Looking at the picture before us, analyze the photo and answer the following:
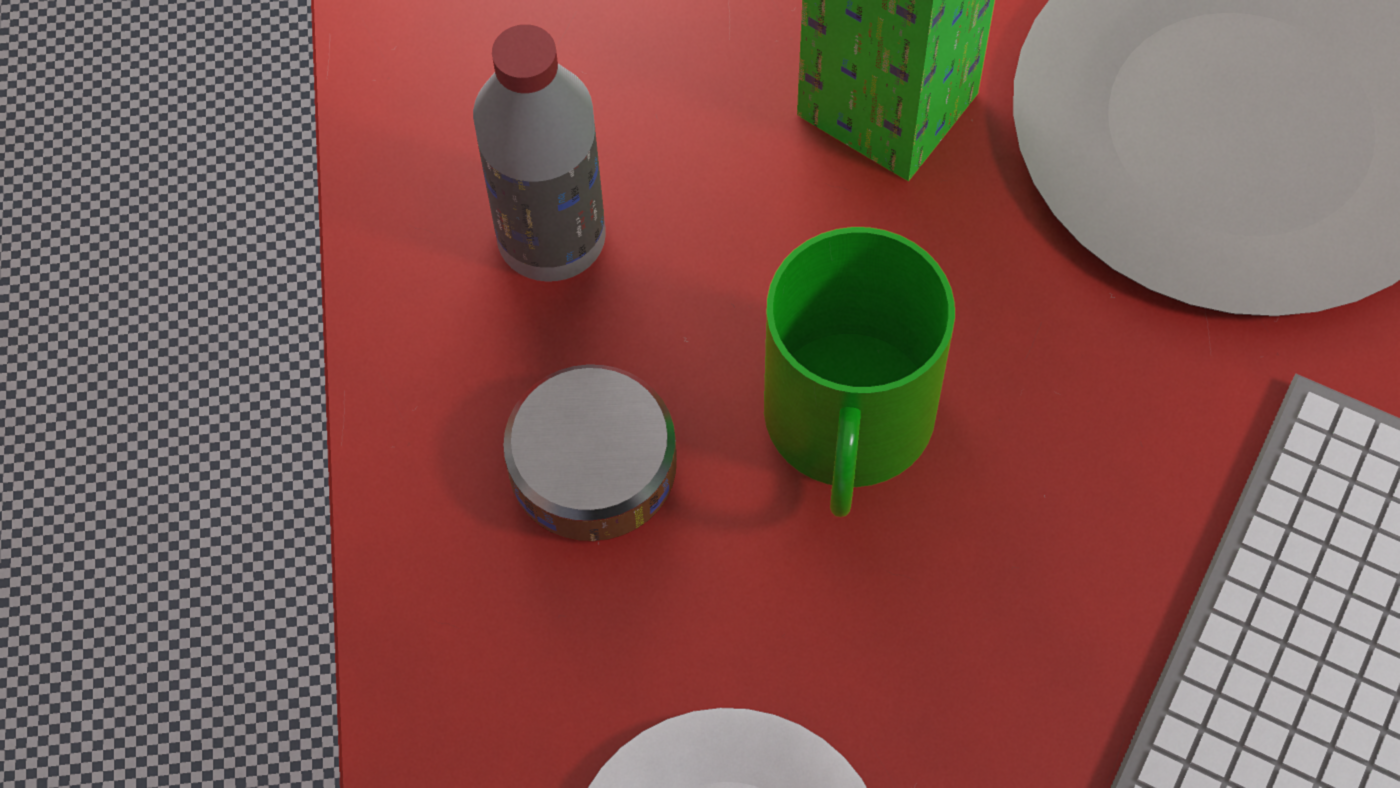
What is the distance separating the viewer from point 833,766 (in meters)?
1.022

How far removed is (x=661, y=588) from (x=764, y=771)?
4.24 inches

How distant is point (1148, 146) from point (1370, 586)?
0.272 m

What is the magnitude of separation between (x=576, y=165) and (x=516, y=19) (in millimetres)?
194

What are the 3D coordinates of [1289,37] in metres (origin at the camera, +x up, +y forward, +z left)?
(0.198, 1.211, -0.327)

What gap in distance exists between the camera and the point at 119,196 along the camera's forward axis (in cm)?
219.1

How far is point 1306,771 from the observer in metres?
1.015

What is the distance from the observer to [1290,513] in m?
1.072

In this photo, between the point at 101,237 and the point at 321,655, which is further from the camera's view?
the point at 101,237

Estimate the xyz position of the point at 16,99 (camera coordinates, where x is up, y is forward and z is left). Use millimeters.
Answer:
(303, 2244, 703)

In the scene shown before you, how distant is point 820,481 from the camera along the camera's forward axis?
3.613ft

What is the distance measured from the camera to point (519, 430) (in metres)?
1.078

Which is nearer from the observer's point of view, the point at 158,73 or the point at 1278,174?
the point at 1278,174

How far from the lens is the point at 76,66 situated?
226.1cm

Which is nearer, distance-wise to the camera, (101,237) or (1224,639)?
(1224,639)

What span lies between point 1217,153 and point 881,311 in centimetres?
22.0

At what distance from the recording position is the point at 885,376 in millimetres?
1123

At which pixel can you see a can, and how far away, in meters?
(590,452), 1.072 meters

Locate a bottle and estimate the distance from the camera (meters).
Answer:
(539, 158), 1.047 meters
